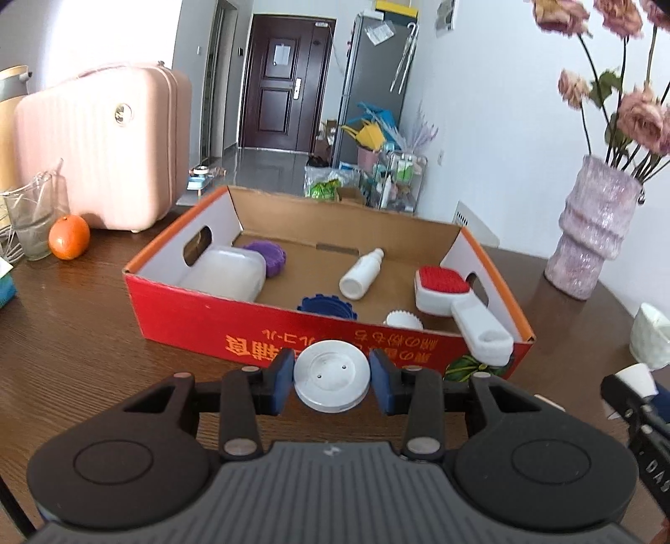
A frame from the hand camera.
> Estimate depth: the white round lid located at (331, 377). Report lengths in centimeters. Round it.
~14 cm
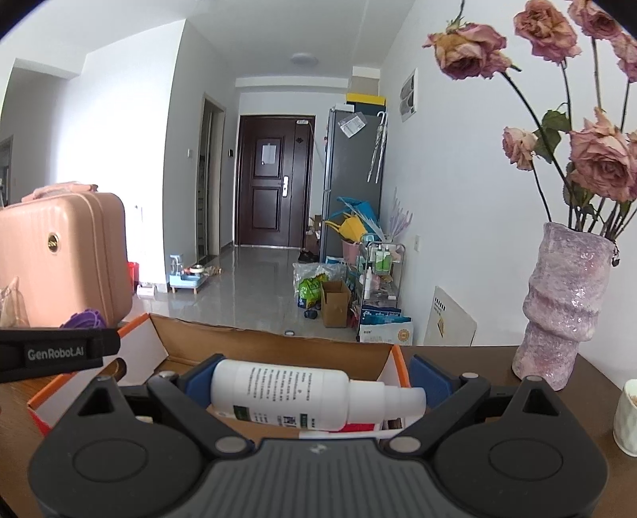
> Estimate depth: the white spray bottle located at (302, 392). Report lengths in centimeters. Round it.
~11 cm
